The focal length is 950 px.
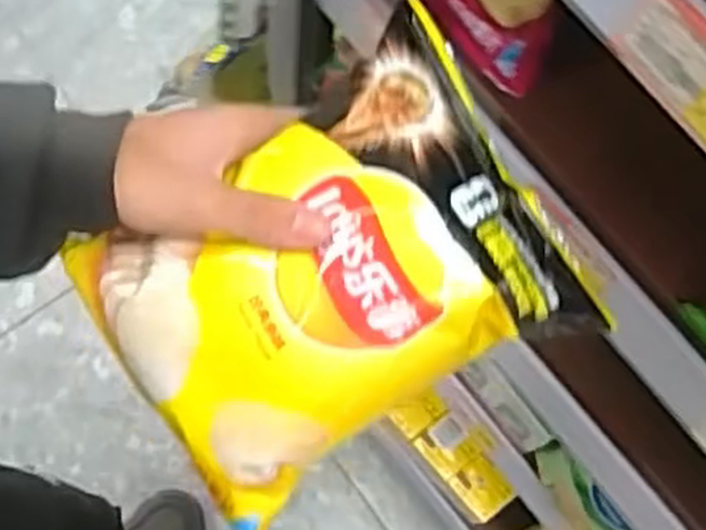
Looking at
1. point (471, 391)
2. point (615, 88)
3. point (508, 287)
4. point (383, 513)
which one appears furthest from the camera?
point (383, 513)

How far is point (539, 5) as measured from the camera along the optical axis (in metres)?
0.524

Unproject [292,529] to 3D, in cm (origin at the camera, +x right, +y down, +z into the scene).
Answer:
(-8.6, 37.8, 136.2)

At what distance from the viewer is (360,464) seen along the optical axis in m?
1.370

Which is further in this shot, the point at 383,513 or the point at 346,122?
the point at 383,513

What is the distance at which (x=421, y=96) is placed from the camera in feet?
1.338

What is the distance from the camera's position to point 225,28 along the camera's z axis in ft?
2.016

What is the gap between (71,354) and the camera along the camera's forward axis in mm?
1414

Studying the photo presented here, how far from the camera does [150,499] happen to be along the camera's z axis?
4.345 feet

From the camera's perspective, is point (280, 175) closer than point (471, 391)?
Yes

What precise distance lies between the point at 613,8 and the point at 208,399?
0.232 meters

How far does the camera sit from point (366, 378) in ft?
1.331

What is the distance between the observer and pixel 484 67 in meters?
0.548

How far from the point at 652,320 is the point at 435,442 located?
664 millimetres

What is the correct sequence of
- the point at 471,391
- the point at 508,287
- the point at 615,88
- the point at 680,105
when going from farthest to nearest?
the point at 471,391 → the point at 615,88 → the point at 508,287 → the point at 680,105

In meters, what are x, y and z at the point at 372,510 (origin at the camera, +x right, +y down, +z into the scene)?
(0.029, 0.355, 1.373)

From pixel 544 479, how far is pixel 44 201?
62.2 centimetres

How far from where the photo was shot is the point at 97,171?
43.2 cm

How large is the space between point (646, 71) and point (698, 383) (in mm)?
210

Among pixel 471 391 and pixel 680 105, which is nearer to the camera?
pixel 680 105

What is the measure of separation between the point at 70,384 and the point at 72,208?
1.051 metres

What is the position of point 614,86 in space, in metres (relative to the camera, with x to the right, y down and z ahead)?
(0.148, -0.101, 0.536)

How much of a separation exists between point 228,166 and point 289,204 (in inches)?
1.52
